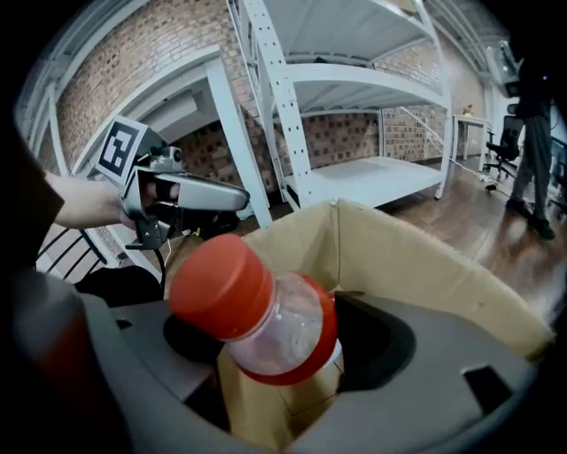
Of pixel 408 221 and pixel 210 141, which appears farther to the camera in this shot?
pixel 210 141

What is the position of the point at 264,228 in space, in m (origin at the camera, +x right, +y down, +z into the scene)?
(-0.034, 0.007, 0.226)

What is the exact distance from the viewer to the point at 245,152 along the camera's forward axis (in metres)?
0.36

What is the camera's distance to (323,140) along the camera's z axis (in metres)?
0.88

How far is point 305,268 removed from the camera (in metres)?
0.30

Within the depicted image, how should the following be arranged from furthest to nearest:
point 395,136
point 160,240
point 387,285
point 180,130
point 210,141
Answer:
point 395,136
point 210,141
point 180,130
point 387,285
point 160,240

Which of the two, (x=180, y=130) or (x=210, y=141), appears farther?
(x=210, y=141)

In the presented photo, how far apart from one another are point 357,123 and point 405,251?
1.15m

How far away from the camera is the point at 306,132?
83.6cm

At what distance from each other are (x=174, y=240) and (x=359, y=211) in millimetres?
1420

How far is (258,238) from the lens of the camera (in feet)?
0.74

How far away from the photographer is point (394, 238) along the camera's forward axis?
160 millimetres

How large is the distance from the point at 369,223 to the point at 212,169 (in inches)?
40.11

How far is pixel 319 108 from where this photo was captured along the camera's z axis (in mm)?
718

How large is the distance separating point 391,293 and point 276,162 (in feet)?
3.01

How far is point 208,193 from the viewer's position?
136mm

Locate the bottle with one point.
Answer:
[258,306]

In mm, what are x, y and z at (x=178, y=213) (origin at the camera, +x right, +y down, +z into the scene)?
(-149, -15, 160)
